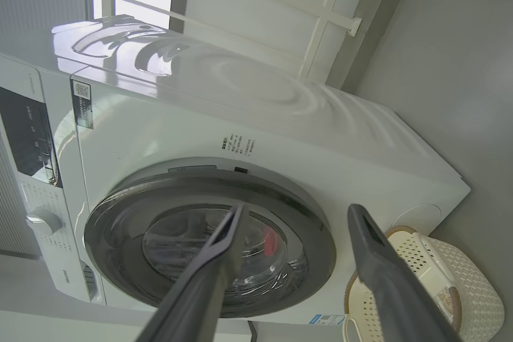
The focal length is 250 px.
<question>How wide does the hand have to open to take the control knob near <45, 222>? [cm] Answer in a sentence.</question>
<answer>For the control knob near <45, 222>, the width is 5.7 cm.</answer>
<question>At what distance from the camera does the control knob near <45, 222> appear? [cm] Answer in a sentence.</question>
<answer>Looking through the camera, the control knob near <45, 222> is about 43.5 cm away.</answer>
